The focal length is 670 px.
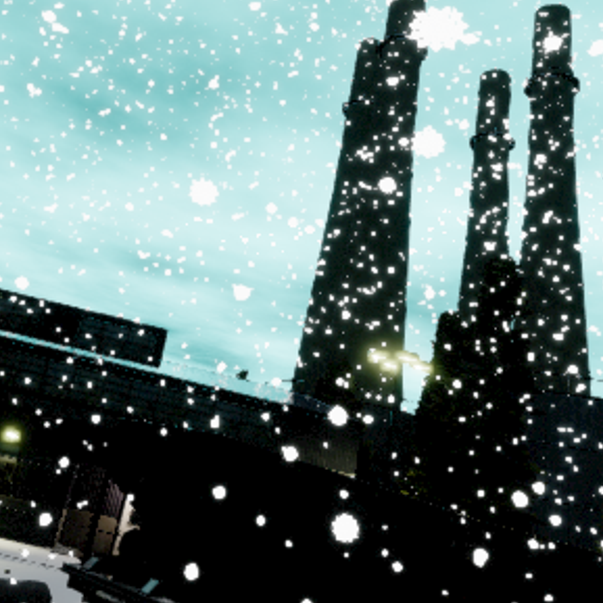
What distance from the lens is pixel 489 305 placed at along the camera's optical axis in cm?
4086

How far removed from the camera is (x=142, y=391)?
30.5 metres

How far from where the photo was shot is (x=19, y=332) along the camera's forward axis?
32447 millimetres

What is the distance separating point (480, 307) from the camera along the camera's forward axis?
41.1 m

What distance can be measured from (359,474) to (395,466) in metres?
13.9

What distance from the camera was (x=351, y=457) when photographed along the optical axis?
3202 cm

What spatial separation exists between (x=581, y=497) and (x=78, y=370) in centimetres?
2951

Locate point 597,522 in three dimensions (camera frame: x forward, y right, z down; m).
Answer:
(42.33, 15.91, 11.62)

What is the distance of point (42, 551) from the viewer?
2712 centimetres

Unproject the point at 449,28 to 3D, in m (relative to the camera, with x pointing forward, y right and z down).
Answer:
(1.80, 0.40, -0.76)

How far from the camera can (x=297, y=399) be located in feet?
122

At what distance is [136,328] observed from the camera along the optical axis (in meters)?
33.9

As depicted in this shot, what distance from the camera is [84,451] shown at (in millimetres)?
29246

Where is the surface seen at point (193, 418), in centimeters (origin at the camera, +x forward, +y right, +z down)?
(3083, -507, 498)

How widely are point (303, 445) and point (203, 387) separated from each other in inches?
202

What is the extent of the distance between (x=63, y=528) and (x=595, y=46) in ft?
97.5
